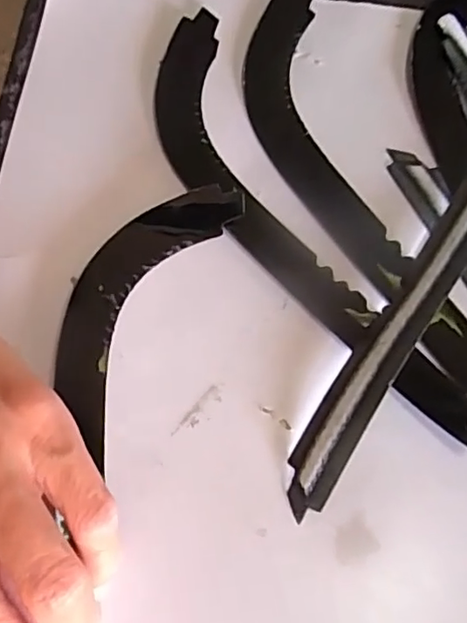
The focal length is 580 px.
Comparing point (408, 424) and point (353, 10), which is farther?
point (353, 10)

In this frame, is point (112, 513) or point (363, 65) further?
point (363, 65)

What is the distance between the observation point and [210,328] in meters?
0.21

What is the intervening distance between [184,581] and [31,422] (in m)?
0.07

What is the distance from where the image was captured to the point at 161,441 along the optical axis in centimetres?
19.4

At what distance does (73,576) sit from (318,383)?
105 mm

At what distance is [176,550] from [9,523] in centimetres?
6.6

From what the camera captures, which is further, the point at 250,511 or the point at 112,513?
the point at 250,511

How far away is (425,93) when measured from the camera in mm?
246

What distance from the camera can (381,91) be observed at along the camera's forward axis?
0.25m

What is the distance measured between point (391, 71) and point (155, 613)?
226 mm

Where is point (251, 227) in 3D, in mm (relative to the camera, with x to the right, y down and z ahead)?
(7, -31, 220)

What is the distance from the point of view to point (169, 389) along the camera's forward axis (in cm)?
20.0

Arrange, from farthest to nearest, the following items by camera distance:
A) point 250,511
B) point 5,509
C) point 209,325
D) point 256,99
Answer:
point 256,99 → point 209,325 → point 250,511 → point 5,509

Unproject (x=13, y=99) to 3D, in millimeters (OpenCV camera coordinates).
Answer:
(-90, -85, 242)

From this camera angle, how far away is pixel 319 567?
182 millimetres

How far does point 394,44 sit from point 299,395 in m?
0.16

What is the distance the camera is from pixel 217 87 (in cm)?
24.5

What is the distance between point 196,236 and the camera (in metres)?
0.22

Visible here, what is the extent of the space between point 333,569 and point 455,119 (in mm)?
178

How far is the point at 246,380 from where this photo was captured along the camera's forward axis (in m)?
0.20

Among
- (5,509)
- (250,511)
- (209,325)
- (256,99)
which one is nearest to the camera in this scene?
(5,509)

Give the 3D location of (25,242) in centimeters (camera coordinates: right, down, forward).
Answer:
(-7.8, -2.6, 21.8)
